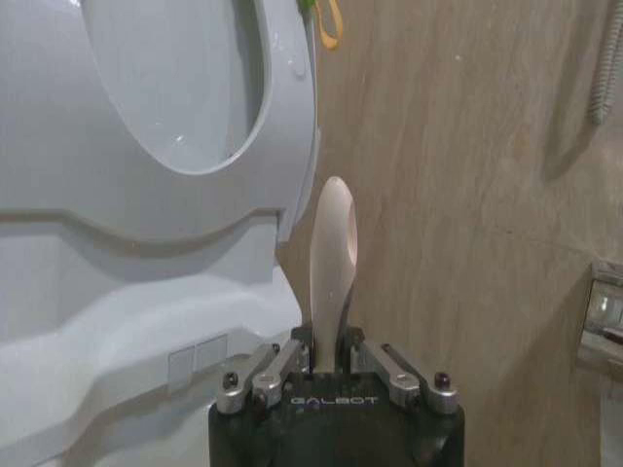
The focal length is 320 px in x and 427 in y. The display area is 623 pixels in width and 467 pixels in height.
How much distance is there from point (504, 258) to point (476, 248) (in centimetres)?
4.9

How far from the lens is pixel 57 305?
0.291m

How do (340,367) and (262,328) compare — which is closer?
(340,367)

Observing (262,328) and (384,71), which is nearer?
(262,328)

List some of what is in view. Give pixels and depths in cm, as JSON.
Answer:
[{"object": "lid", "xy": [291, 116], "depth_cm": 42.7}]

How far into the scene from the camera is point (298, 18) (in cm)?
42.3

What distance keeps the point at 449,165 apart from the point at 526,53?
0.594 feet

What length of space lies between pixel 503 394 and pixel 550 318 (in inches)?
5.52

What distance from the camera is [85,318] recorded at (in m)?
0.310

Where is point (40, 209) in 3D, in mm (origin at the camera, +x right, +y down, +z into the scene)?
(-223, -19, 257)

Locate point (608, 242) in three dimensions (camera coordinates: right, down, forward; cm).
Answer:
(46.5, 0.3, 48.9)

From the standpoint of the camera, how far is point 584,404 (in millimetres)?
517

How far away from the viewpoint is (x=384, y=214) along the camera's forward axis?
71.8 cm

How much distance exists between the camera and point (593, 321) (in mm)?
460

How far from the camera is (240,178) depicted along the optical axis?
396 millimetres

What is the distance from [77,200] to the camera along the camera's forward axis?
0.274 meters

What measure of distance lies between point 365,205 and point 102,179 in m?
0.561

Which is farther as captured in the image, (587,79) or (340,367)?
(587,79)
